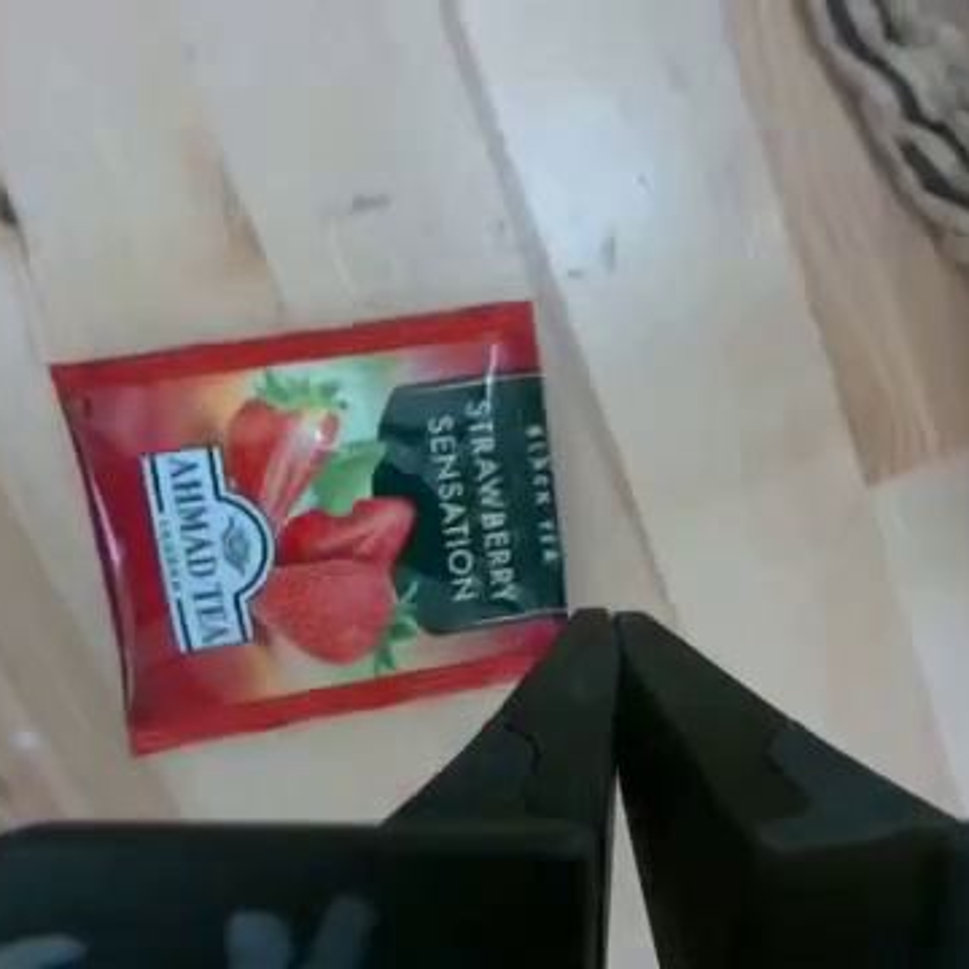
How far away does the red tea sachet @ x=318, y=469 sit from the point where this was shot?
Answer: 140 mm
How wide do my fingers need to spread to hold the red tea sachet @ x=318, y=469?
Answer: 73 mm
